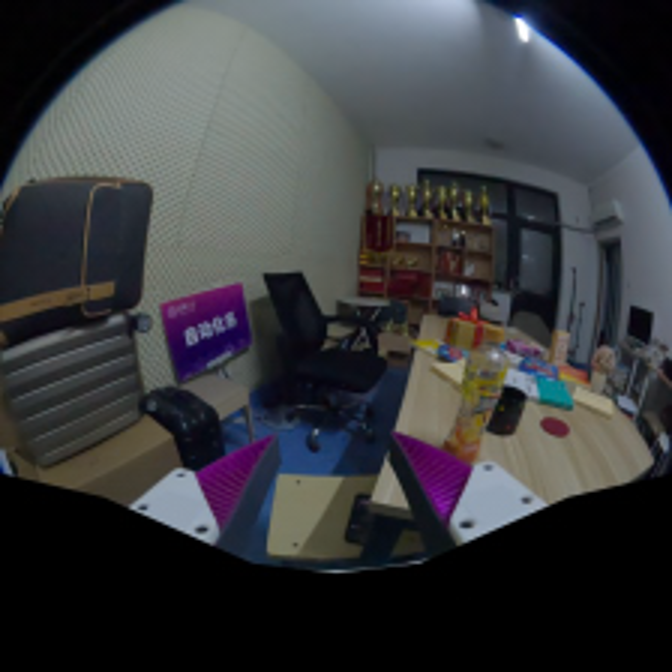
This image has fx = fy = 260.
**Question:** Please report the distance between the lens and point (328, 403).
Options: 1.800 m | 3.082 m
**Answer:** 1.800 m

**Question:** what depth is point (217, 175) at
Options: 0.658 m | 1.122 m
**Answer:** 1.122 m

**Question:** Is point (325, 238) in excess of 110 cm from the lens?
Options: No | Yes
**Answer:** Yes

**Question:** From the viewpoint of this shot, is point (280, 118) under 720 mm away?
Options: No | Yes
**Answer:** No

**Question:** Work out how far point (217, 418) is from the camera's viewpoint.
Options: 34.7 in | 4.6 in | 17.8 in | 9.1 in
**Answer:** 34.7 in

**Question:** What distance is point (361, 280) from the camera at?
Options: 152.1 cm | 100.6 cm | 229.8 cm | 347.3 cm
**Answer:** 347.3 cm

